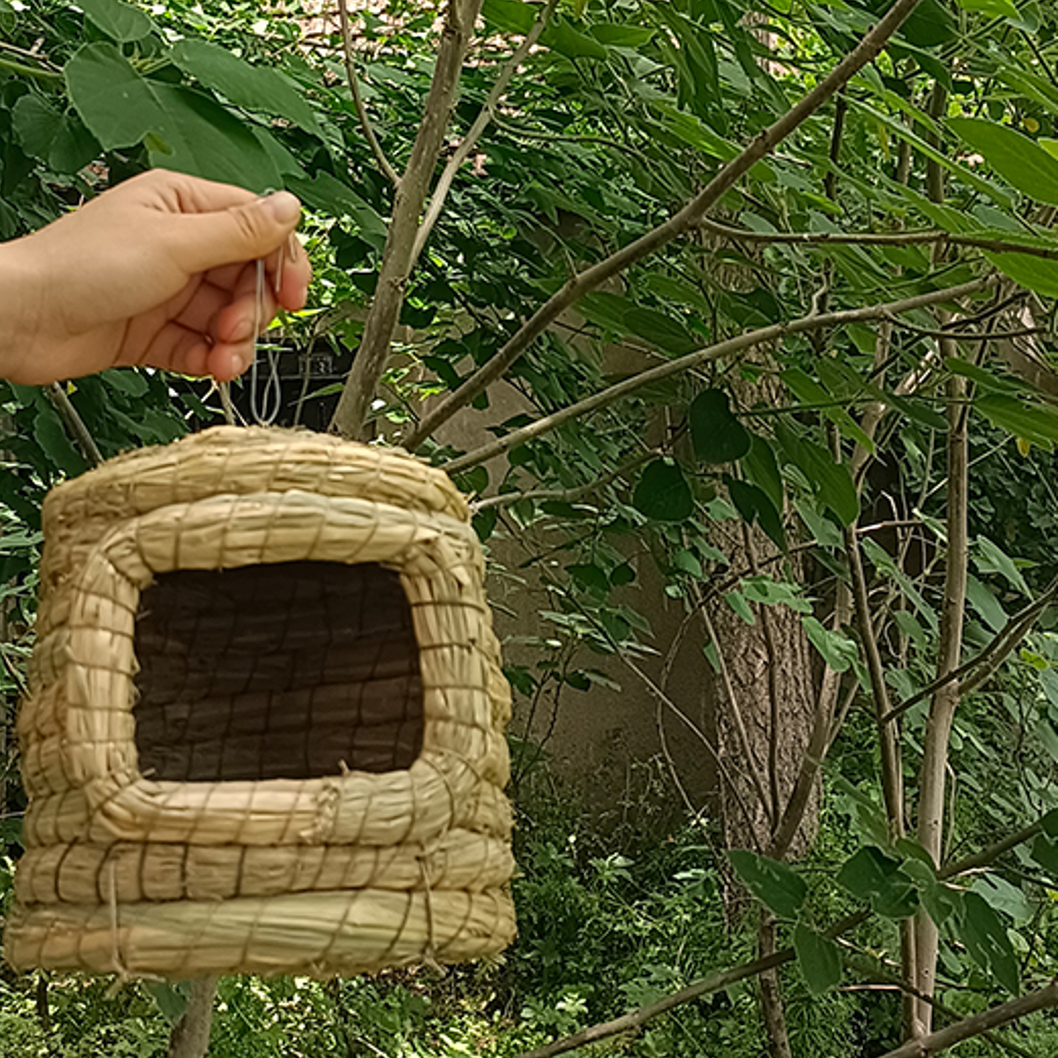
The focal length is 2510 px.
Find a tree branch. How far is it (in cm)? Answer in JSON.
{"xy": [704, 359], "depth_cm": 140.8}
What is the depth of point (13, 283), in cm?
114.3
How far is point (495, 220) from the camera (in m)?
2.007
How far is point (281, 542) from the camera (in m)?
1.129
